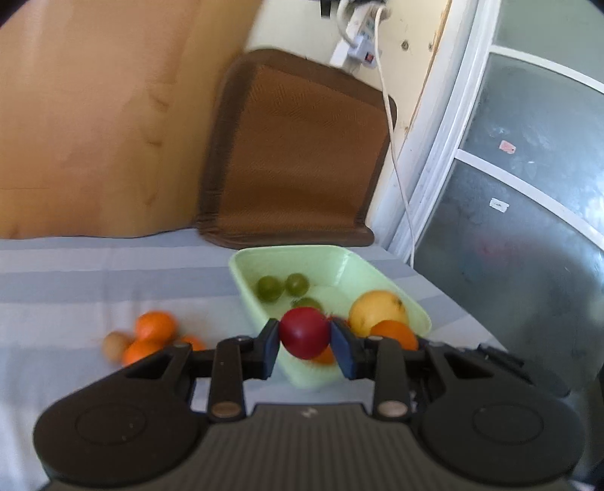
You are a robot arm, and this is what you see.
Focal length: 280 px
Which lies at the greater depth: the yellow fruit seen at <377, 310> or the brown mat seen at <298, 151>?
the brown mat
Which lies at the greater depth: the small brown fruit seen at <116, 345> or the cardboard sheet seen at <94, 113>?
the cardboard sheet
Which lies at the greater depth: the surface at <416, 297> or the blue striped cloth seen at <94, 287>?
the surface at <416, 297>
